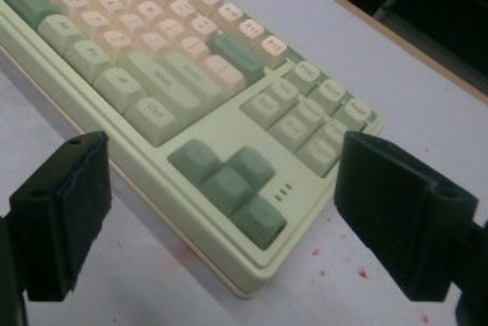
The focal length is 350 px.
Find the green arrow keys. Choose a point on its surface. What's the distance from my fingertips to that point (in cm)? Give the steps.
Where the fingertips would meet: pixel (223, 164), depth ≈ 11.2 cm
Green arrow keys: pixel (229, 185), depth ≈ 15.2 cm
Ahead = object depth − fingertip depth = 15.2 − 11.2 = 4.0 cm
Right of the fingertips ≈ 0.6 cm
Down from the fingertips ≈ 1.1 cm
Total distance = √(ahead² + right² + down²) = √(4.0² + 0.6² + 1.1²) = 4.2 cm
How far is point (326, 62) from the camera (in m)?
0.320
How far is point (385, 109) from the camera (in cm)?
30.2
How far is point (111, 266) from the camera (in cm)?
14.3
